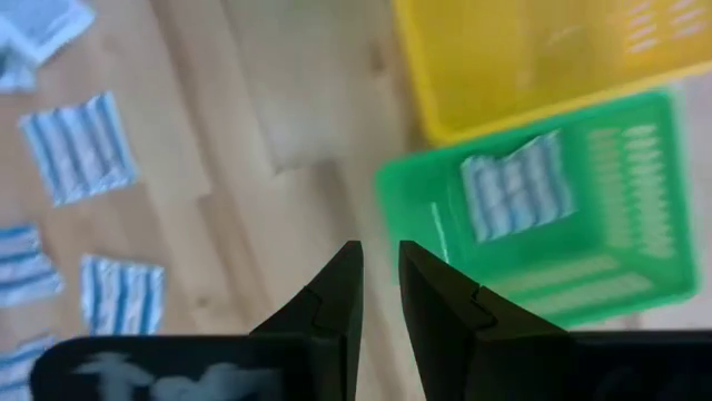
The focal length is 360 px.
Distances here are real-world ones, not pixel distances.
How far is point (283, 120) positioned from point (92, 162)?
131 mm

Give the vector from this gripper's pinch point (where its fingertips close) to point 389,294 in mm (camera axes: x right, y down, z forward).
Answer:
(15, 48, 151)

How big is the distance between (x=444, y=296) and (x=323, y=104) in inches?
7.29

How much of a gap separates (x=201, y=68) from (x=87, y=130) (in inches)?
3.43

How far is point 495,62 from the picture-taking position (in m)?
0.227

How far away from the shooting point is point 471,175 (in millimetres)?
236

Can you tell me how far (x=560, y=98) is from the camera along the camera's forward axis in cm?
22.9

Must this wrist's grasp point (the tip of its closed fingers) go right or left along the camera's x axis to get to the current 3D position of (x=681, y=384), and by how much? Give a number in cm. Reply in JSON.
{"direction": "right", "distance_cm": 2.3}

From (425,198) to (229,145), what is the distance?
0.135 meters

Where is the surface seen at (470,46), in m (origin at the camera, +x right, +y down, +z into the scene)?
(0.072, -0.096, 0.225)

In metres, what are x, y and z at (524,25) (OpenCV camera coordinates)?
(0.105, -0.109, 0.223)

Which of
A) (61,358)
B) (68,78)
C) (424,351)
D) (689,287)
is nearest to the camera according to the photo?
(61,358)

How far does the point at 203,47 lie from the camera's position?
234mm

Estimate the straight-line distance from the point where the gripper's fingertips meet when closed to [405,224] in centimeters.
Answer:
13.3

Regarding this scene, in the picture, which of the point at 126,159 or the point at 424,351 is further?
the point at 126,159

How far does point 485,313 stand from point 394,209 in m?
0.151

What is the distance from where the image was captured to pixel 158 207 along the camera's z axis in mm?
247

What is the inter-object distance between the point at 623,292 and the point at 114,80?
1.117ft

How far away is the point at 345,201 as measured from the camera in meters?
0.246

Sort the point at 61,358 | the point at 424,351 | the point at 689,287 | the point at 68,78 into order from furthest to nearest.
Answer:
the point at 68,78
the point at 689,287
the point at 424,351
the point at 61,358

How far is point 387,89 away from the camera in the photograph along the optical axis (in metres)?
0.234

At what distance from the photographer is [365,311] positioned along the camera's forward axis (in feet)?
0.860

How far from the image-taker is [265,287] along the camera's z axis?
0.257 m

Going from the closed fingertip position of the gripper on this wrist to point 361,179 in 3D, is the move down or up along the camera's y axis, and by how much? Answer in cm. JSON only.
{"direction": "up", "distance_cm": 3.3}

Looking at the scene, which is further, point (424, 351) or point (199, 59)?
point (199, 59)

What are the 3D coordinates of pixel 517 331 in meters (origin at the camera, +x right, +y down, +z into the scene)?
(0.027, 0.022, 0.061)

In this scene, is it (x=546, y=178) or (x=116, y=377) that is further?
(x=546, y=178)
